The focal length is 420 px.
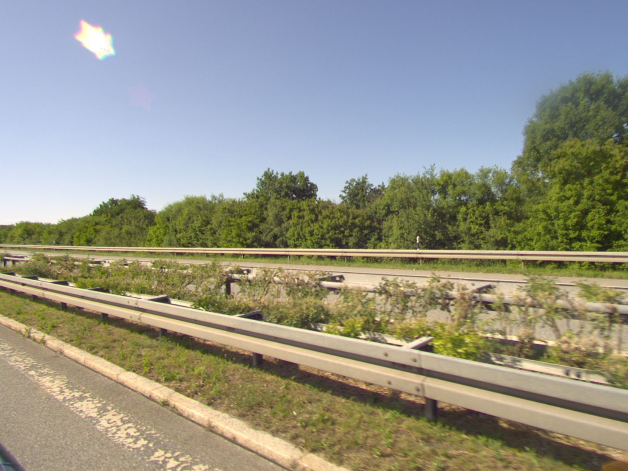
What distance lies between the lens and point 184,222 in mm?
34752

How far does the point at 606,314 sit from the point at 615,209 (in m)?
15.0

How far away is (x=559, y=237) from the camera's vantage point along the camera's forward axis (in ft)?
51.7

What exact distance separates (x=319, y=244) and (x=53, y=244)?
4881 cm

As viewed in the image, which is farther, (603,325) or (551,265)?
(551,265)

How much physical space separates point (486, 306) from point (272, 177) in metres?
45.7

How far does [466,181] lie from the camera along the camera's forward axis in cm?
1921

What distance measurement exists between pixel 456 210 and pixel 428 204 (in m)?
1.31

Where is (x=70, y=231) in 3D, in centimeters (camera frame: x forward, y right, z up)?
(5769, -3262, 53)

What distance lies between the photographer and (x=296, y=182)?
46.9 metres

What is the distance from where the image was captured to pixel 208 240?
103 feet

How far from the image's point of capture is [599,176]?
16700 millimetres

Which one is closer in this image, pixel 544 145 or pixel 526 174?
pixel 526 174

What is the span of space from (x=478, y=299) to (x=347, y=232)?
19524 millimetres

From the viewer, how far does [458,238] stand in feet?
64.2

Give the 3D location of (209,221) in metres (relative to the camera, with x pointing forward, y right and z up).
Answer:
(33.55, -8.24, 1.07)

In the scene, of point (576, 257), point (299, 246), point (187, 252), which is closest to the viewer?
point (576, 257)

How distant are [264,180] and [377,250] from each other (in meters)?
27.7

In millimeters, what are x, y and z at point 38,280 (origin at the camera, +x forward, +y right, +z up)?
(9705, -6184, -982)

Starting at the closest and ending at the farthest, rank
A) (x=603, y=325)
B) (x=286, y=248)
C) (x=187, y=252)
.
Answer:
(x=603, y=325)
(x=286, y=248)
(x=187, y=252)

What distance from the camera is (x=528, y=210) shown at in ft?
63.1

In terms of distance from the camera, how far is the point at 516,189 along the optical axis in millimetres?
17551

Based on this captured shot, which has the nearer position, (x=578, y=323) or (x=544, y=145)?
(x=578, y=323)
